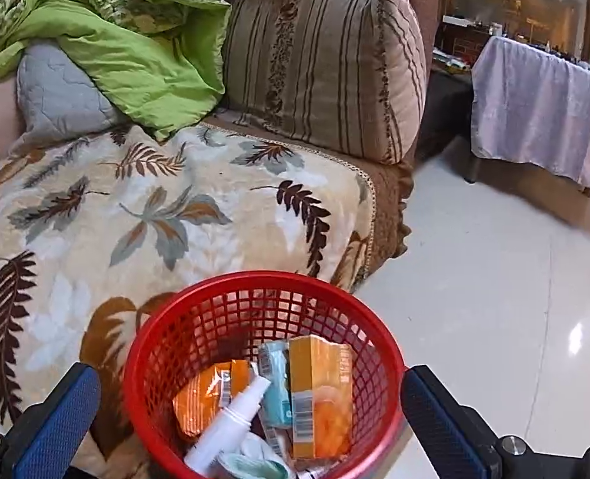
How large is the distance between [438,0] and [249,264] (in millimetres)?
735

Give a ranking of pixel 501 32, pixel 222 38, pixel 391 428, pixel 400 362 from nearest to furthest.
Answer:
1. pixel 391 428
2. pixel 400 362
3. pixel 222 38
4. pixel 501 32

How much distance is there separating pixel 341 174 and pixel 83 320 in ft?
1.37

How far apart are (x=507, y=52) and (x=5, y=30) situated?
1857 mm

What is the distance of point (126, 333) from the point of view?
0.28m

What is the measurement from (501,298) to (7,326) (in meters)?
1.19

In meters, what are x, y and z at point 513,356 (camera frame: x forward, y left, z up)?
(0.810, -0.600, -0.298)

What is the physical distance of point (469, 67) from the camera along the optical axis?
6.572 feet

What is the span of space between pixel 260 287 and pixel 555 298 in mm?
1179

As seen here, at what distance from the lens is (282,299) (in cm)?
33.9

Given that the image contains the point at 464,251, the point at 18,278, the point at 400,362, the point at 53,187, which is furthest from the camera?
the point at 464,251

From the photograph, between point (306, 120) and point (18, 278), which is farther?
point (306, 120)

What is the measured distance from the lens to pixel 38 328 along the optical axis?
25.3 centimetres

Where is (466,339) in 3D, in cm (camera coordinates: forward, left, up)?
(85.6, -46.0, -25.3)

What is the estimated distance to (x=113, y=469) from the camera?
233 millimetres

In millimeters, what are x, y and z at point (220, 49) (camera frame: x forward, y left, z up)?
(749, 160, 446)

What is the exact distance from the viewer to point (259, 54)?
0.70m

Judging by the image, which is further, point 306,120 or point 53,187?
point 306,120

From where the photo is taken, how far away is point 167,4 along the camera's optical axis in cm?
72.7

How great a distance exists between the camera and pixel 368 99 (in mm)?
556

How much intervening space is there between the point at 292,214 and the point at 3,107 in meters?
0.75

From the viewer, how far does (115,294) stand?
304 mm

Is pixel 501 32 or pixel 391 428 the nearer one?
pixel 391 428
